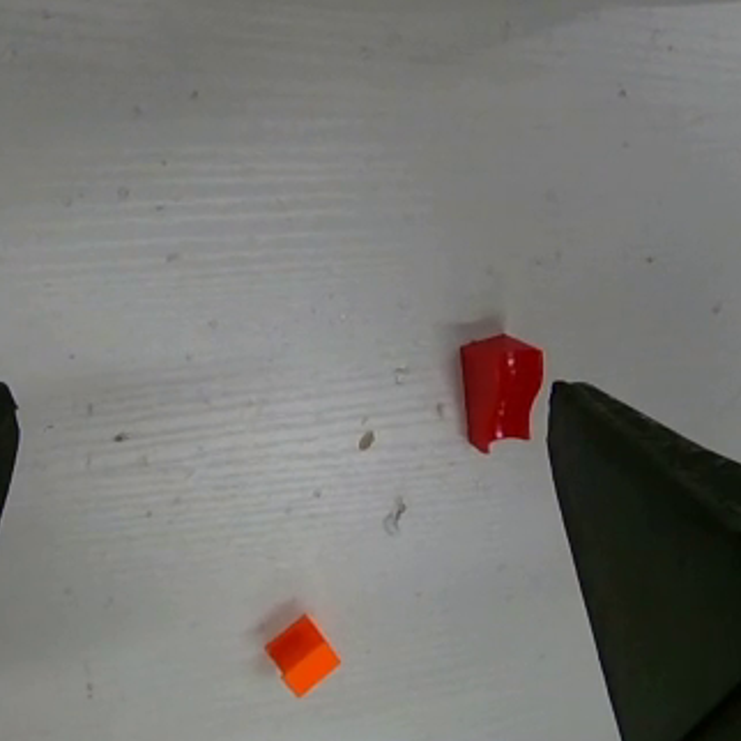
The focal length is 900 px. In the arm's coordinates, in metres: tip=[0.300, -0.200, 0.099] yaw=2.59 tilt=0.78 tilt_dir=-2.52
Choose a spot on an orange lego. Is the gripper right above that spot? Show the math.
Orange lego: at (300, 654)
Spot straight below the gripper: (164, 311)
Gap right in the picture ≈ 0.035 m
Gap up in the picture ≈ -0.101 m
Picture right, in the arm's axes = (cos(yaw), sin(yaw)) = (cos(2.59), sin(2.59)) = (-0.852, 0.524)
Picture up, in the arm's axes = (-sin(yaw), cos(yaw)) = (-0.524, -0.852)
Move = gap right × picture right + gap up × picture up = 0.035 × (-0.852, 0.524) + (-0.101) × (-0.524, -0.852) = (0.023, 0.104) m
Target = tip + move = (0.300, -0.200) + (0.023, 0.104) = (0.323, -0.096) m
Length of the move = √(0.023² + 0.104²) = 0.107 m
Lined up (within 0.02 m)? 0.107 ≥ 0.02, so no
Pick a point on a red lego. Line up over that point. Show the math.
Red lego: at (500, 392)
Spot straight below the gripper: (164, 311)
Gap right in the picture ≈ 0.092 m
Gap up in the picture ≈ -0.028 m
Picture right, in the arm's axes = (cos(yaw), sin(yaw)) = (cos(2.59), sin(2.59)) = (-0.852, 0.524)
Picture up, in the arm's axes = (-sin(yaw), cos(yaw)) = (-0.524, -0.852)
Move = gap right × picture right + gap up × picture up = 0.092 × (-0.852, 0.524) + (-0.028) × (-0.524, -0.852) = (-0.064, 0.072) m
Target = tip + move = (0.300, -0.200) + (-0.064, 0.072) = (0.236, -0.128) m
Length of the move = √((-0.064)² + 0.072²) = 0.096 m
Lined up before moving (within 0.02 m)? 0.096 ≥ 0.02, so no
